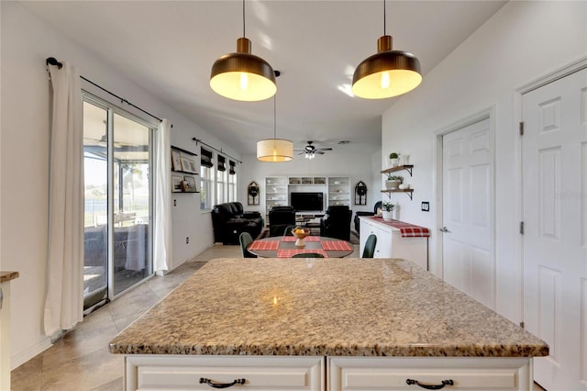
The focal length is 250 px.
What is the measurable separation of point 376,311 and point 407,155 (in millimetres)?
3092

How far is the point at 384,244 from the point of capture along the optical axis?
3.27m

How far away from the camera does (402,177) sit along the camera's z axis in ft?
12.4

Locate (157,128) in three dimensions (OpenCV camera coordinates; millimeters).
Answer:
(-2123, -1036, 3891)

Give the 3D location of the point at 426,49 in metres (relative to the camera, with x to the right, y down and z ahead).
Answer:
(1.36, -1.49, 2.55)

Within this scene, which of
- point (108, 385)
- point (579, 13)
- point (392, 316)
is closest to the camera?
point (392, 316)

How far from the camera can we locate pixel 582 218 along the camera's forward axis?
57.1 inches

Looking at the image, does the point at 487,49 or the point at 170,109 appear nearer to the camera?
the point at 487,49

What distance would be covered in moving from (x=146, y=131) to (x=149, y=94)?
0.54 meters

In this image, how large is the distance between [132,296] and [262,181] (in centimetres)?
632

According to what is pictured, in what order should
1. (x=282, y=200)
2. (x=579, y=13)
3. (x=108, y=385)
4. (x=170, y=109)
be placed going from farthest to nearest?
(x=282, y=200) → (x=170, y=109) → (x=108, y=385) → (x=579, y=13)

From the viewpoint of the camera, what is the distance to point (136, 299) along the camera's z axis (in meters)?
3.11

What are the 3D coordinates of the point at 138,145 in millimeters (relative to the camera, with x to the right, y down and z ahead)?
(-2246, -722, 3607)

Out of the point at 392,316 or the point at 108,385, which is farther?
the point at 108,385

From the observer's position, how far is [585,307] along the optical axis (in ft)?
4.68

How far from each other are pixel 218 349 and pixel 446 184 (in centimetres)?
287

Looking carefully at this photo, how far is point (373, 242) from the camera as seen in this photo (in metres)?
2.50

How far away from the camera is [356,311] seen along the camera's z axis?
91 cm

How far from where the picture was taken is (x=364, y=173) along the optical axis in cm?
910

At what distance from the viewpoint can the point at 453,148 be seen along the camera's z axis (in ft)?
8.77

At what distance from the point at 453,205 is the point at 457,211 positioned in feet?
0.29

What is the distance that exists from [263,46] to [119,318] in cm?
320
